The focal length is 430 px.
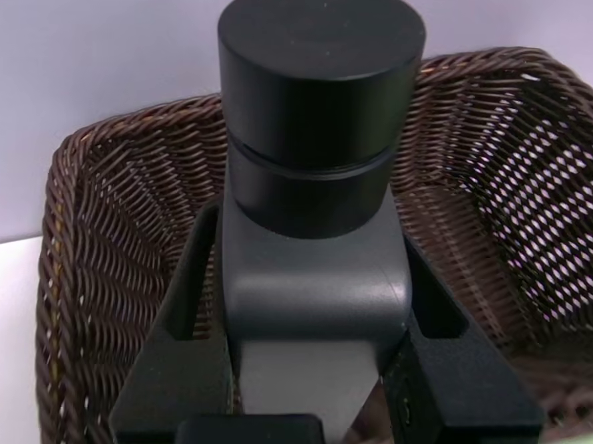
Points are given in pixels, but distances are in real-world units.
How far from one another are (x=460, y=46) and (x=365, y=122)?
0.211 meters

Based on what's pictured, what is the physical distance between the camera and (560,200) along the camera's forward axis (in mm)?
265

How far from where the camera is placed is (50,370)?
0.168 metres

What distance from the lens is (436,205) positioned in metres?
0.320

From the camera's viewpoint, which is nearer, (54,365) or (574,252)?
(54,365)

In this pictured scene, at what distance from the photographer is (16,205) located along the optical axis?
0.288 m

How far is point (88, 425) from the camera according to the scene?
0.164m

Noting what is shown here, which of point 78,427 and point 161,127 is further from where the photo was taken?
point 161,127

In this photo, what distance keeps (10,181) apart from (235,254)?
9.38 inches

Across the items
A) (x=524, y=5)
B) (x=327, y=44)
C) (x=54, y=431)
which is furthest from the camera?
(x=524, y=5)

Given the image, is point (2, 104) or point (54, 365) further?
point (2, 104)

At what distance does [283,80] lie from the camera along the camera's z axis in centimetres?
7.7

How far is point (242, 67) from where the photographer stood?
8.1 cm

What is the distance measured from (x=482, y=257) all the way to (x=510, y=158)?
0.222ft

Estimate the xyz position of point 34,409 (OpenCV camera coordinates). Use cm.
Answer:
(-16.5, 11.9, 25.6)

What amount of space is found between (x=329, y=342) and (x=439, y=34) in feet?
0.685

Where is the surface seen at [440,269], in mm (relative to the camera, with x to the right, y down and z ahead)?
(96, 32, 296)

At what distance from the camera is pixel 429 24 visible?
0.792 ft

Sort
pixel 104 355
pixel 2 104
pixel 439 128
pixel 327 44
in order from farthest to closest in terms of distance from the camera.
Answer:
pixel 439 128 > pixel 2 104 > pixel 104 355 > pixel 327 44

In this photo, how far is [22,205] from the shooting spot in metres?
0.288

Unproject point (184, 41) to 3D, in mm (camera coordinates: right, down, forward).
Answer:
(-57, -92, 214)

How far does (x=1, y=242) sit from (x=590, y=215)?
39.9 cm

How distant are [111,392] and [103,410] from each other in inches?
0.47
